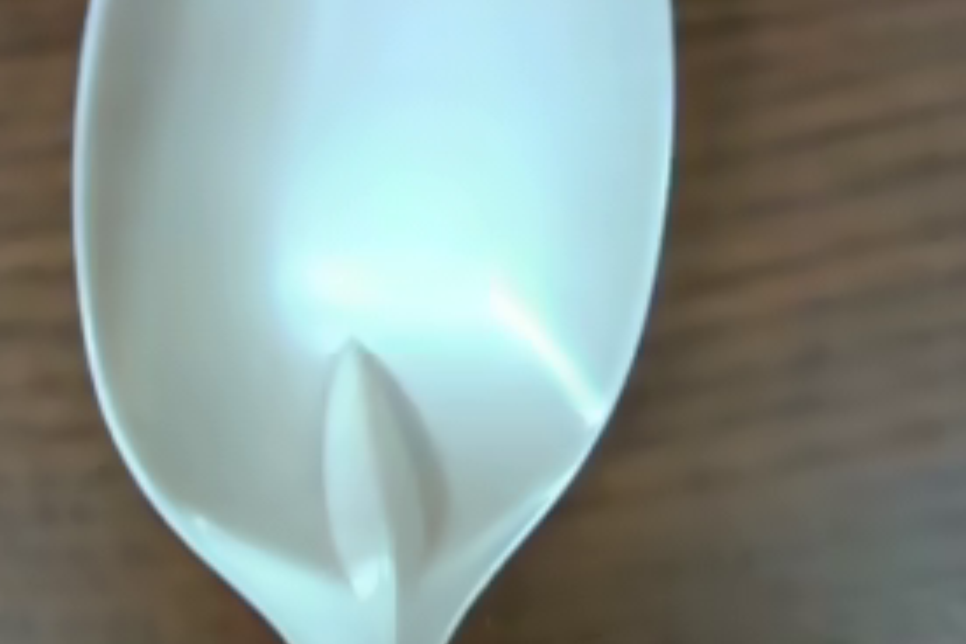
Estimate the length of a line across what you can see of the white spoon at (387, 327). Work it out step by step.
Physical span ~ 4.1 cm
Edge pixels: (85, 327), (642, 327)
Span in pixels = 642 - 85 = 557 px
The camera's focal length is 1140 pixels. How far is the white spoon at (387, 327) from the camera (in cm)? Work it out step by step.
Depth = focal length * physical span / span in pixels = 1140 * 4.1 / 557 = 8.4 cm
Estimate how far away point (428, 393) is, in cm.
8.5
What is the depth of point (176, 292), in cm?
8.3
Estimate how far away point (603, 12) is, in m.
0.076
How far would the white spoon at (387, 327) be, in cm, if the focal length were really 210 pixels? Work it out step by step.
Depth = focal length * physical span / span in pixels = 210 * 4.1 / 557 = 1.5 cm
